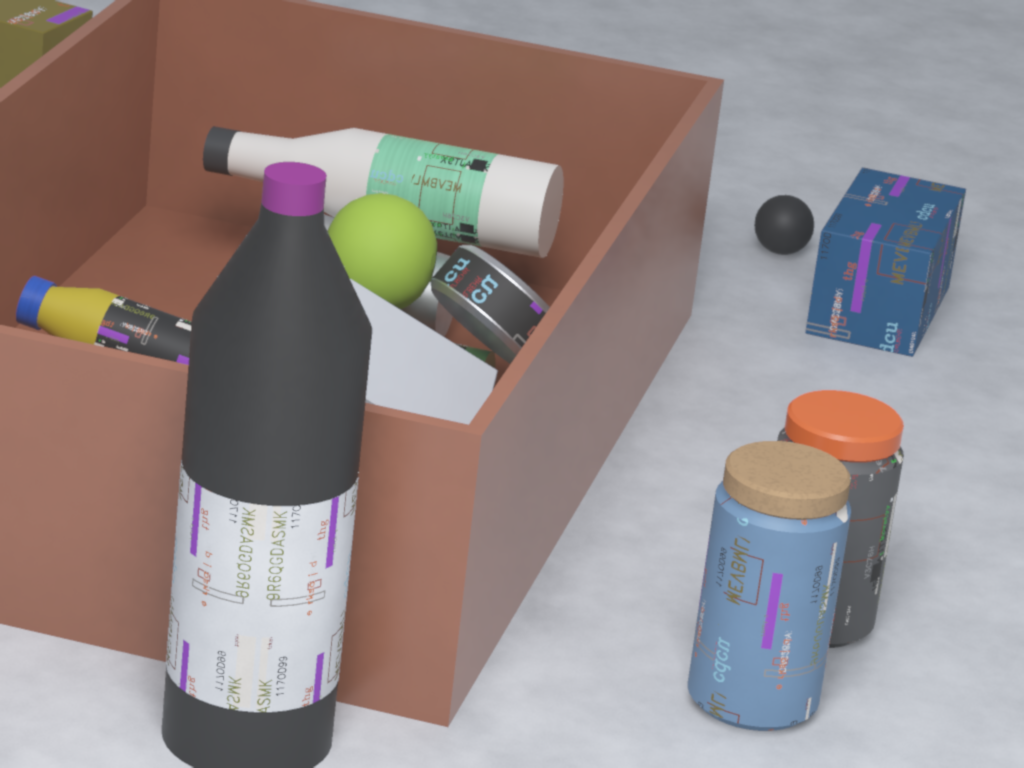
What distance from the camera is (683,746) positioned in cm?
179.5

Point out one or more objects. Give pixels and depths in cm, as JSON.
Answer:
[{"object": "box", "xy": [885, 261], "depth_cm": 227.5}, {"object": "bottle", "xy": [417, 175], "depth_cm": 217.6}]

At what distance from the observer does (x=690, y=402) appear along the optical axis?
2191 mm

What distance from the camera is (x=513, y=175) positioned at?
2.168 m

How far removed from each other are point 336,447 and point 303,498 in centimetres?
2.9

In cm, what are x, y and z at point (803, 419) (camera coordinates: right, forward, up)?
(15.9, 186.8, -1.9)

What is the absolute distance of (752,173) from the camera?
8.466ft

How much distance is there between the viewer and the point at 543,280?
2.329 meters

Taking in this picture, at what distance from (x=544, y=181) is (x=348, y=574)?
51.3 cm

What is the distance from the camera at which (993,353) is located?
231.6cm

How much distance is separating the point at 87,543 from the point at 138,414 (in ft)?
0.276

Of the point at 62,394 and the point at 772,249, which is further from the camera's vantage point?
the point at 772,249

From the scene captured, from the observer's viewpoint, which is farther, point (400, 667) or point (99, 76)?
point (99, 76)

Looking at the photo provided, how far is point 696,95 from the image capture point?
2249 millimetres

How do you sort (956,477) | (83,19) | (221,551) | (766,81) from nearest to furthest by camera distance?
(221,551), (956,477), (83,19), (766,81)

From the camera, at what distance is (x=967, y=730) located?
184.3cm

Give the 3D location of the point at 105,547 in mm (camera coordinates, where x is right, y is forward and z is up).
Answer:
(-214, 1800, -86)

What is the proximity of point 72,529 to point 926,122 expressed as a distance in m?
1.121
